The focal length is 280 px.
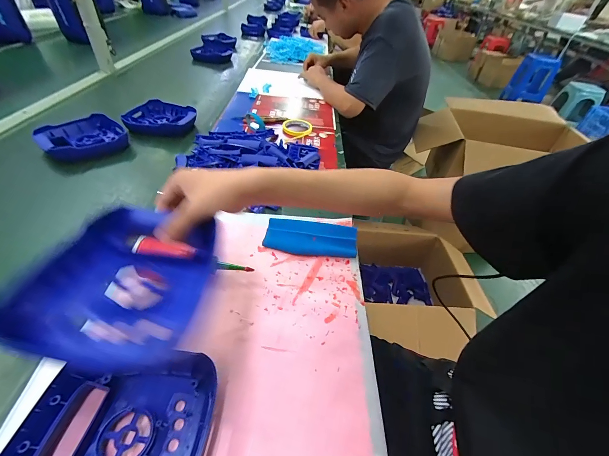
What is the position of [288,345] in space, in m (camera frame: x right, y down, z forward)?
(-0.023, 0.164, 0.389)

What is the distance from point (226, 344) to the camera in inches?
14.92

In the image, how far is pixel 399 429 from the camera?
0.47 metres

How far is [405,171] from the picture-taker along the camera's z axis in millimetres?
2042

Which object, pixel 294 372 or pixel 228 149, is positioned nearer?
pixel 294 372

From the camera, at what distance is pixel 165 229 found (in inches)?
12.45

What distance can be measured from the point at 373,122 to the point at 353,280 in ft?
2.65

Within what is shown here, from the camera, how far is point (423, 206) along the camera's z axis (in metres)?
0.36

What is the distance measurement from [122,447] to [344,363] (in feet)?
0.85

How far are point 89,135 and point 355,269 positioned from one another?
0.79 meters

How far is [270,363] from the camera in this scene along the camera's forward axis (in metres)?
0.37

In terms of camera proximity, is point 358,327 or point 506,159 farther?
point 506,159

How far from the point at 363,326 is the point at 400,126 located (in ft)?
3.07

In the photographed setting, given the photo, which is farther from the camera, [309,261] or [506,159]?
[506,159]

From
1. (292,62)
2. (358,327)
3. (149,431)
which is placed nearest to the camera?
(149,431)

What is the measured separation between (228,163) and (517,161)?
3.847 ft

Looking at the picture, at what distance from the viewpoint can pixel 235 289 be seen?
44.3 centimetres

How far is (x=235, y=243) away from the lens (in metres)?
0.52

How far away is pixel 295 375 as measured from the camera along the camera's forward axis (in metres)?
0.36

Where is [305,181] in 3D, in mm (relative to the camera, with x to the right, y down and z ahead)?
(1, -59, 351)

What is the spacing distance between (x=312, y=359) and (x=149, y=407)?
19.8 centimetres

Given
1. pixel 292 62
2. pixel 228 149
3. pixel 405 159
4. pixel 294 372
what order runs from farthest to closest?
1. pixel 405 159
2. pixel 292 62
3. pixel 228 149
4. pixel 294 372

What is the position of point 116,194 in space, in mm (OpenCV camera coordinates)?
(-412, -73, 610)
